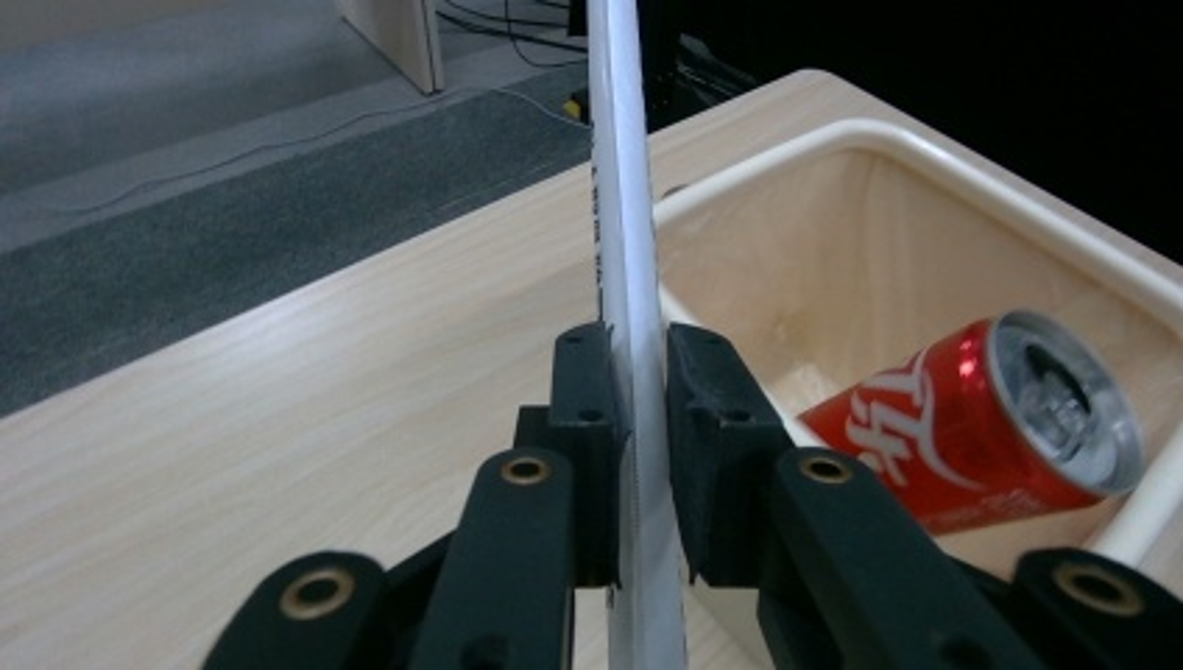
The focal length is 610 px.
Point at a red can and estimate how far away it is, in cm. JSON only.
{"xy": [991, 428], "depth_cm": 15.1}
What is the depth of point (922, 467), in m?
0.170
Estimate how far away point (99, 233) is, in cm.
127.6
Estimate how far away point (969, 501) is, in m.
0.163
